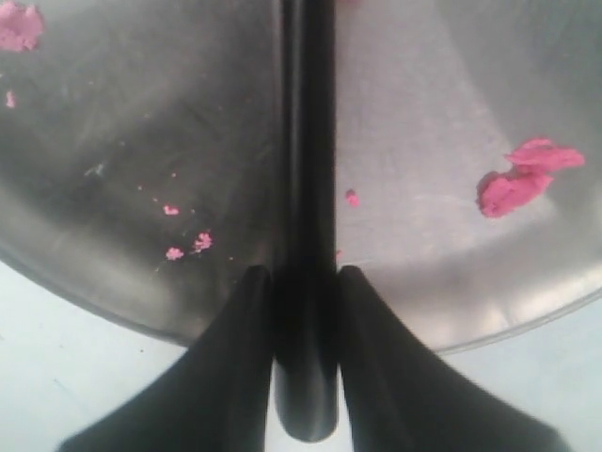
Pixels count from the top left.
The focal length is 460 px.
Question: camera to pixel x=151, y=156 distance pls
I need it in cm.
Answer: 12.8 cm

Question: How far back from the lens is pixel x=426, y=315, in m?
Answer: 0.152 m

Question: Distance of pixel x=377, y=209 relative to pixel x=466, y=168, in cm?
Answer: 2.9 cm

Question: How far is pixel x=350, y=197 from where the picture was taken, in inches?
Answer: 5.5 in

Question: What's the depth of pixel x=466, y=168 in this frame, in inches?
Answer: 5.4 in

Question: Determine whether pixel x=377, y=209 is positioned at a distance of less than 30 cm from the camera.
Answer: Yes

